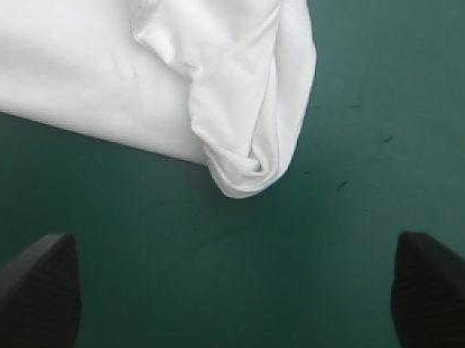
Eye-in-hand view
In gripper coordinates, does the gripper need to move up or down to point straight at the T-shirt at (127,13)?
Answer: up
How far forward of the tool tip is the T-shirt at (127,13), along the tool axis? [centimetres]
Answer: roughly 18.3 centimetres
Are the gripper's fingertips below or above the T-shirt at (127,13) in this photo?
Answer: below
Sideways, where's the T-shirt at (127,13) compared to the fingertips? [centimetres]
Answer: left 5.3 centimetres
